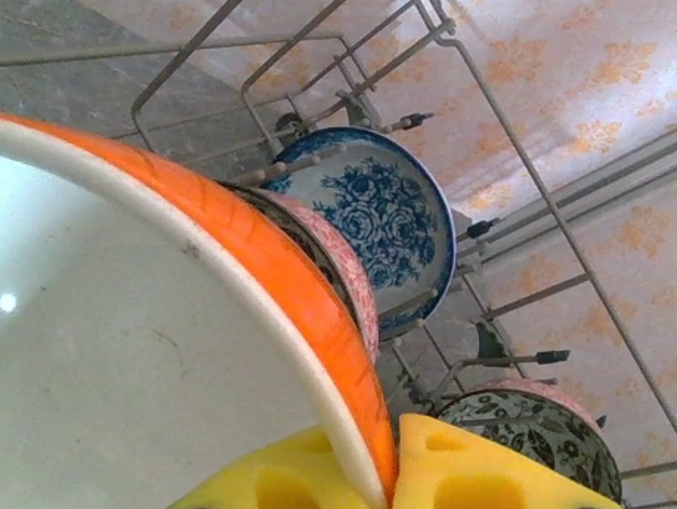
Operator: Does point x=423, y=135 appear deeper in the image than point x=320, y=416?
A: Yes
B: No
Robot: A
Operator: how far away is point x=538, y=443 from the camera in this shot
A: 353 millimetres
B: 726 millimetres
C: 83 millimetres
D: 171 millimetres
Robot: A
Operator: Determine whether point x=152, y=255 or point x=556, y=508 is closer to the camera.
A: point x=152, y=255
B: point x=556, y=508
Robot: B
